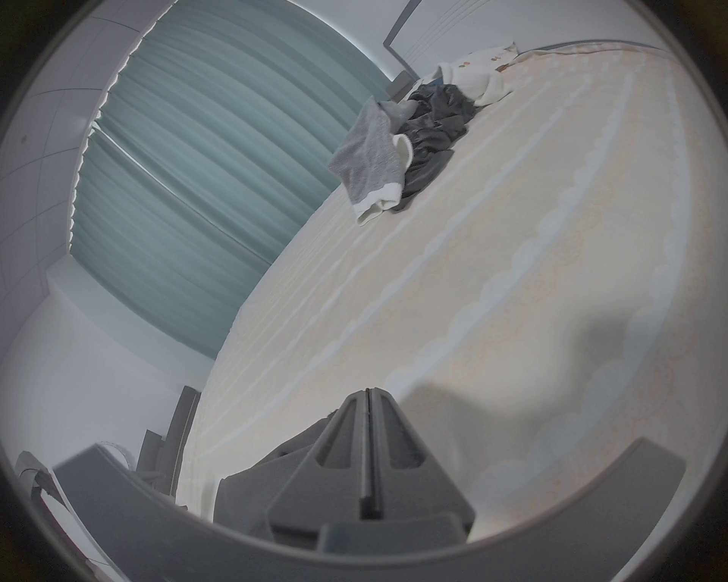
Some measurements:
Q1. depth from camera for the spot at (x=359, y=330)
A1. The spot at (x=359, y=330) has a depth from the camera of 17.7 cm.

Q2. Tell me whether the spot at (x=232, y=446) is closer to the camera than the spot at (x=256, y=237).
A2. yes

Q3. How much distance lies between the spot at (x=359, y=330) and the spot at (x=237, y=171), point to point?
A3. The estimated distance from the spot at (x=237, y=171) to the spot at (x=359, y=330) is 161.3 cm.

